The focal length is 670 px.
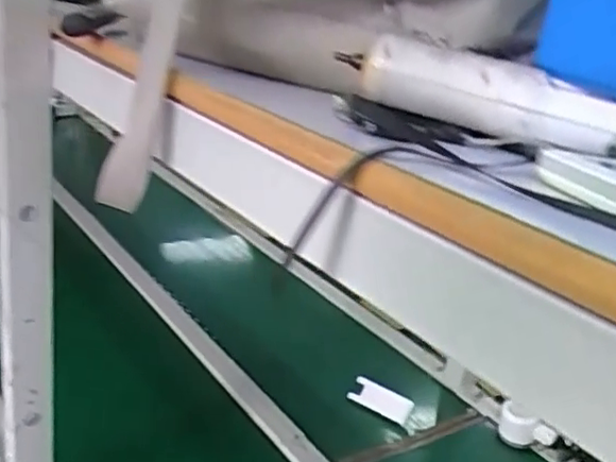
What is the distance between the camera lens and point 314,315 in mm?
1538

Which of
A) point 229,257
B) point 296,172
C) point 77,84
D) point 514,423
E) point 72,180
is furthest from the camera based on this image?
point 72,180

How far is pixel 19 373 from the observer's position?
0.67 metres

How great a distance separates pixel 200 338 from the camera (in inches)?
45.60

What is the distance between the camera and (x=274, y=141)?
12.46 inches

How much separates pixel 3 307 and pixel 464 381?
29.60 inches

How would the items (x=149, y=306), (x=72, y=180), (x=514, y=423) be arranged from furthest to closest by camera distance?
(x=72, y=180)
(x=149, y=306)
(x=514, y=423)

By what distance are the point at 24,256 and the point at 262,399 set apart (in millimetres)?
486

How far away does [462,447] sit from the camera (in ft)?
3.18

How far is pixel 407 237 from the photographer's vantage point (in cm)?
25.0

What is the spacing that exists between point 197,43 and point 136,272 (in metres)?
0.90

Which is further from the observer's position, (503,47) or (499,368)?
(503,47)

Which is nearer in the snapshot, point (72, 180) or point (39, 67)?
point (39, 67)

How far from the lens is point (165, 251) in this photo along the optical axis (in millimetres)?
1963

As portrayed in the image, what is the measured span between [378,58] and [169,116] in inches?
5.23

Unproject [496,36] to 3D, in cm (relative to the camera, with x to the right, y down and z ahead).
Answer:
(11.8, -12.1, 41.6)

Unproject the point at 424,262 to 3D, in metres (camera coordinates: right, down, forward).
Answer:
(0.042, 0.012, 0.241)

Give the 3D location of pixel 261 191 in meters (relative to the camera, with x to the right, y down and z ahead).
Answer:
(-0.022, -0.019, 0.326)

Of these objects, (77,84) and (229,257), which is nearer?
(77,84)

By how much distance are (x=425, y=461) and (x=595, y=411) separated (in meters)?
0.79

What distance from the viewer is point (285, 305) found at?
1.61 m

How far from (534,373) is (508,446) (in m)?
0.87

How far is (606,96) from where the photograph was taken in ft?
1.09
